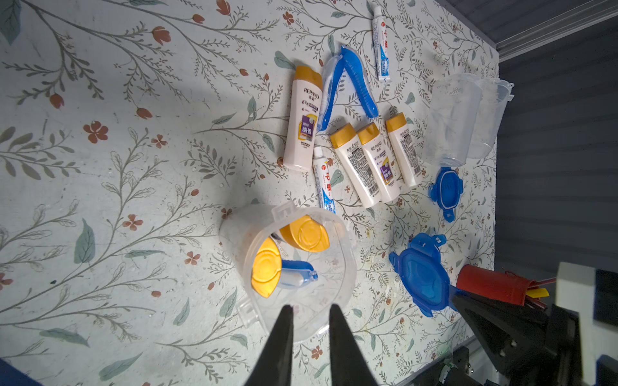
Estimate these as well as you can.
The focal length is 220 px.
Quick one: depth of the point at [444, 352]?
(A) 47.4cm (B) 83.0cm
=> A
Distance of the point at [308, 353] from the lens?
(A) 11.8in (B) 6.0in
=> A
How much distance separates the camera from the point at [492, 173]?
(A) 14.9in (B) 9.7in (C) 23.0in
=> C
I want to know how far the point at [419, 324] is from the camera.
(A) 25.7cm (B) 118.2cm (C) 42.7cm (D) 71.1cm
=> C
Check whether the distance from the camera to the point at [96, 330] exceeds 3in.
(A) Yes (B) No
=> A
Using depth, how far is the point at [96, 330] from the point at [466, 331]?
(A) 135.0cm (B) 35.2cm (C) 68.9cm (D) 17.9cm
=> C
